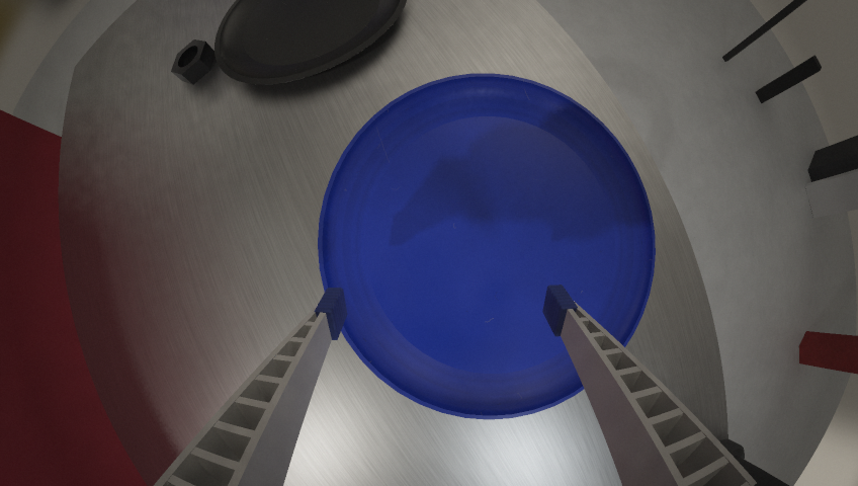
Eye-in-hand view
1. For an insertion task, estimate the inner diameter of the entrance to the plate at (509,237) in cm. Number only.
18.0
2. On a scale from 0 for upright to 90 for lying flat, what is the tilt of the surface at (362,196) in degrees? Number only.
63
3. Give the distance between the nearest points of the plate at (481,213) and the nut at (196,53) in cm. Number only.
15.5
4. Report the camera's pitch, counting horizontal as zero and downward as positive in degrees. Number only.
85
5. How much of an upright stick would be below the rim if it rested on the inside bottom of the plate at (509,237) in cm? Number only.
1.5
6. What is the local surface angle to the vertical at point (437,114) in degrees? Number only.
62
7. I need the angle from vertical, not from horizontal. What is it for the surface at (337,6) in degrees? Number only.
90
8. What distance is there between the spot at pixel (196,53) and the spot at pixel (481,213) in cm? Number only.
25.6
